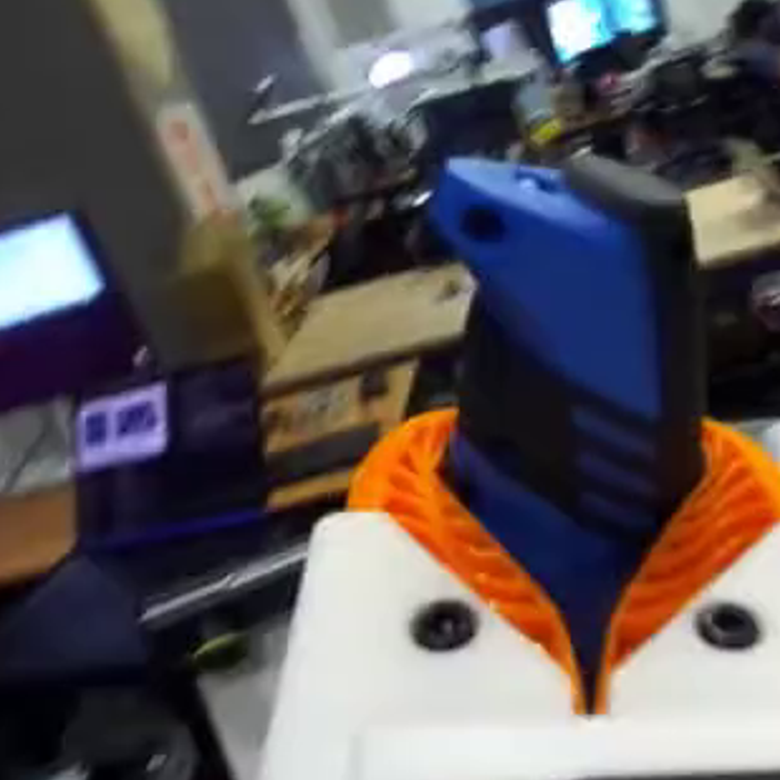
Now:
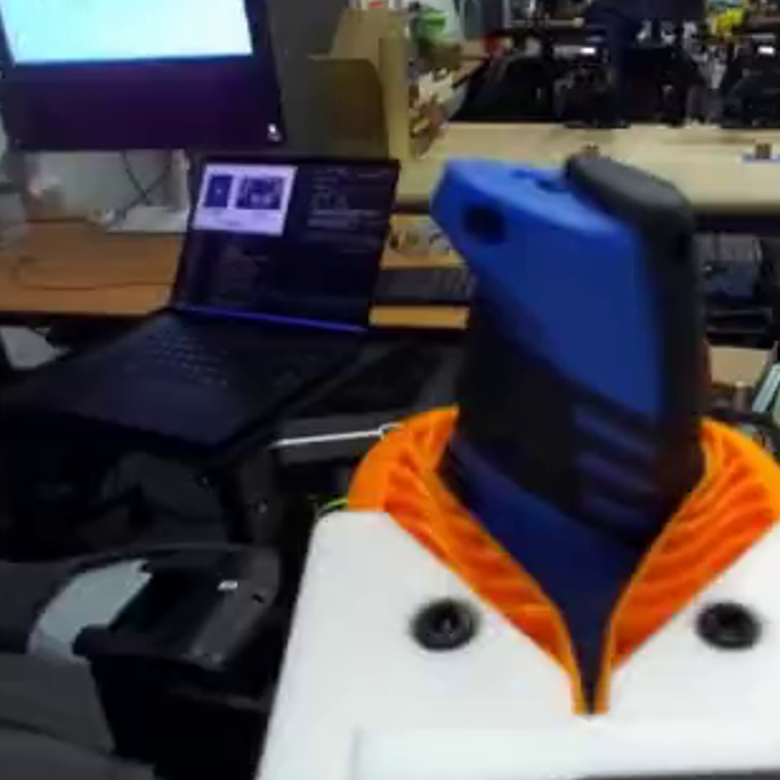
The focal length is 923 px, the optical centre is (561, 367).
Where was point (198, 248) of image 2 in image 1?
[91, 487]
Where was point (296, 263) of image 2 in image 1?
[186, 472]
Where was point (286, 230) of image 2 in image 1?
[169, 446]
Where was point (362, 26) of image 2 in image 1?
[205, 236]
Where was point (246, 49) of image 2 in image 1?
[96, 290]
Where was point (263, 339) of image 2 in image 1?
[174, 552]
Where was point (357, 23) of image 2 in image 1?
[199, 236]
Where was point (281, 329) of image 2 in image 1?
[189, 537]
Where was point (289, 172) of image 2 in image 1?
[159, 392]
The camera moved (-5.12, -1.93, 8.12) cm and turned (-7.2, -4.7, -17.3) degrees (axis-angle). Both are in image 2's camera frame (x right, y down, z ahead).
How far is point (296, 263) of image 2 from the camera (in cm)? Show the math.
Same point in image 1: (186, 472)
Lens distortion: small
With the camera's turn undone = (186, 472) rotated by (7.2, 4.7, 17.3) degrees = (274, 254)
Shift in x = 274 - 296 = -22 px
Pixels from centre = 274 - 561 = -287 px
Depth = (focal length * move right - pixels from centre * move ahead) / shift = (923 * (-5.12) - (-287) * 8.12) / (-22) = (-4725.76 - (-2330.44)) / (-22) = -2395.32 / (-22) = 108.9 cm
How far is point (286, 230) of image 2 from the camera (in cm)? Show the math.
Same point in image 1: (169, 446)
Lens distortion: small
With the camera's turn undone = (169, 446) rotated by (7.2, 4.7, 17.3) degrees = (265, 225)
Shift in x = 265 - 286 = -21 px
Pixels from centre = 265 - 561 = -296 px
Depth = (focal length * move right - pixels from centre * move ahead) / shift = (923 * (-5.12) - (-296) * 8.12) / (-21) = (-4725.76 - (-2403.52)) / (-21) = -2322.24 / (-21) = 110.6 cm
